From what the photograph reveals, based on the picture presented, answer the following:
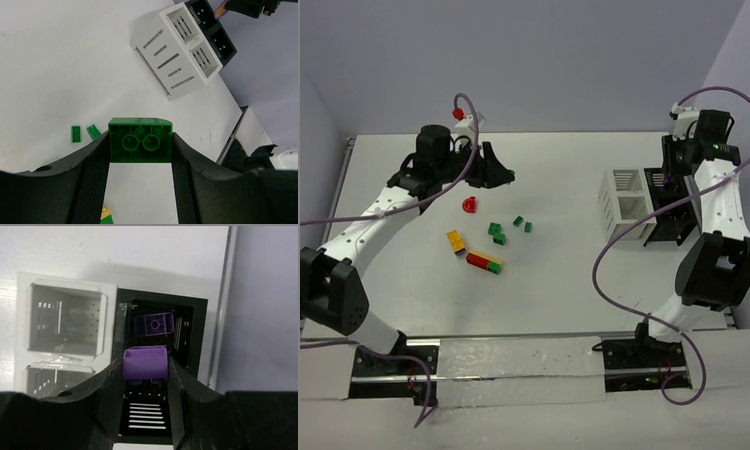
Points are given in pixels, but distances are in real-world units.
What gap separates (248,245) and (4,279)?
0.435 m

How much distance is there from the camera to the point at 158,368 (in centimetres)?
12.6

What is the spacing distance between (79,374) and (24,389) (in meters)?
0.114

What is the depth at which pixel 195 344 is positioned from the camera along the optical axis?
22.2cm

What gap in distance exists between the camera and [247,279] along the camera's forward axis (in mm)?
329

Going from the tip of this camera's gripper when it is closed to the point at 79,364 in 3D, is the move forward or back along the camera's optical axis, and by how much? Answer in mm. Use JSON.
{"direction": "forward", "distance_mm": 61}

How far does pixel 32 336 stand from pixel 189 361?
0.607 ft

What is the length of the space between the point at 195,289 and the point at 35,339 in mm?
269

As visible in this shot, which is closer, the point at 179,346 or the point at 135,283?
the point at 179,346

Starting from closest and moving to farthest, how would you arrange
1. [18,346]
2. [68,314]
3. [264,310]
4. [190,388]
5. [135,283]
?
[190,388]
[18,346]
[264,310]
[68,314]
[135,283]

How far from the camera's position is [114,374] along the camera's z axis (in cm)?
10.4

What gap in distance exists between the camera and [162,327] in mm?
272

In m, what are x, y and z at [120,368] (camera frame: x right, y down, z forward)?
(-0.021, 0.021, 0.120)

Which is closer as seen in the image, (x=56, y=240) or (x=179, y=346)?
(x=179, y=346)

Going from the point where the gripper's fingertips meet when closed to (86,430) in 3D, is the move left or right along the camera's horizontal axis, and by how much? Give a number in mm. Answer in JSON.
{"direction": "left", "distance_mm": 17}

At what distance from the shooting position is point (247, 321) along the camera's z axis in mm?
320

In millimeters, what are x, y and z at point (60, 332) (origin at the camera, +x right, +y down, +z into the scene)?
(-148, -7, 291)

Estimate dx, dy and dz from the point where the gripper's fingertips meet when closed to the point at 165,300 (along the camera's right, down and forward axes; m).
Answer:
(0.020, -0.061, 0.063)

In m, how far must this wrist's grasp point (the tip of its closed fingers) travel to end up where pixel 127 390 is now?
0.202

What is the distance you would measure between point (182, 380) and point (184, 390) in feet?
0.044

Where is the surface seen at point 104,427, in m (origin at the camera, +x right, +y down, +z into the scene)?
(-0.021, 0.040, 0.081)

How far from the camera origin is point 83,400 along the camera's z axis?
6.1 cm

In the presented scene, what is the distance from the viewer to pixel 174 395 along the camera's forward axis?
0.087m

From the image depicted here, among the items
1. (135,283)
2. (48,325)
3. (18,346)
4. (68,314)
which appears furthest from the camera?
(135,283)

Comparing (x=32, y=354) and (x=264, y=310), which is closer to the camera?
(x=32, y=354)

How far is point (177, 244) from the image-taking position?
332 mm
